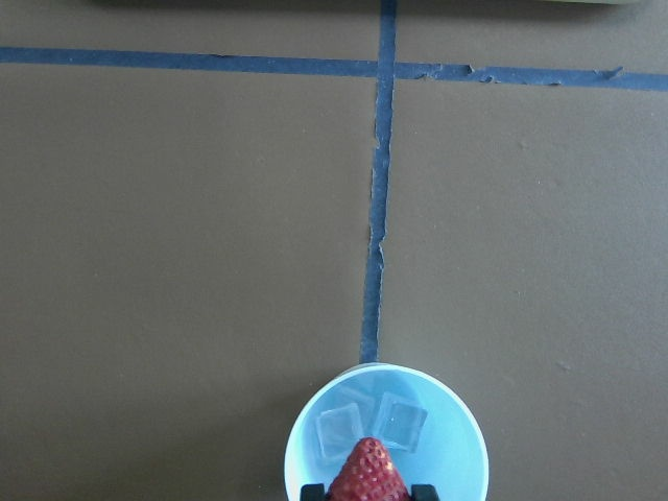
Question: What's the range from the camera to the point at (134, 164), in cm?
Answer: 28.4 cm

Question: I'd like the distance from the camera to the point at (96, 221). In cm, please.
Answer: 28.2 cm

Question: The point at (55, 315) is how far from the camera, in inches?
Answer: 11.0 in

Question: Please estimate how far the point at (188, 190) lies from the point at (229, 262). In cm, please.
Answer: 4.9 cm

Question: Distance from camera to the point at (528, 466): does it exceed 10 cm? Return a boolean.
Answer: True

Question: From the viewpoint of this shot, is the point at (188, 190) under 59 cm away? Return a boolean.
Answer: True

